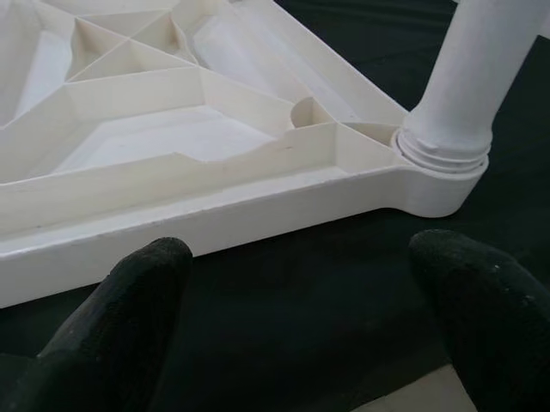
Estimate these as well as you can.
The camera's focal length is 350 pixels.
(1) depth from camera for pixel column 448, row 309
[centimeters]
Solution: I'd estimate 8.0 centimeters.
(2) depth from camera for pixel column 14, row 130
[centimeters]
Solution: I'd estimate 21.7 centimeters.
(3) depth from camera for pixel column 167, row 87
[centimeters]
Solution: I'd estimate 27.7 centimeters.
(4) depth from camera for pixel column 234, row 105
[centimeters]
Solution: I'd estimate 27.2 centimeters.
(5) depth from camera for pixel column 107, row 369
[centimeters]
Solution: I'd estimate 5.9 centimeters.
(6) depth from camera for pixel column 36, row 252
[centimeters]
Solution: I'd estimate 14.7 centimeters.
